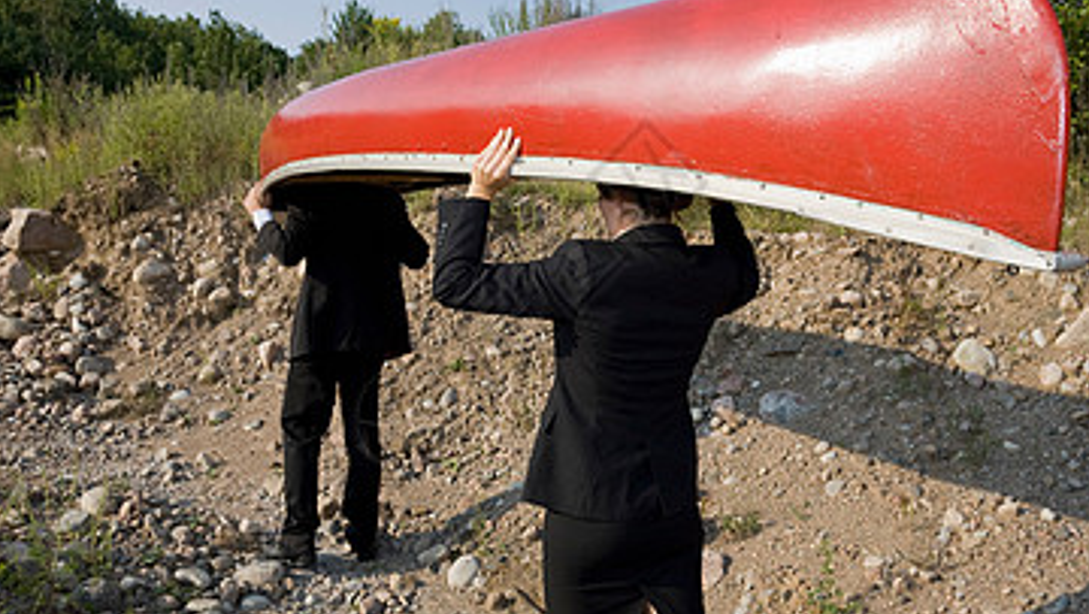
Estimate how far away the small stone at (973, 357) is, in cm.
440.6
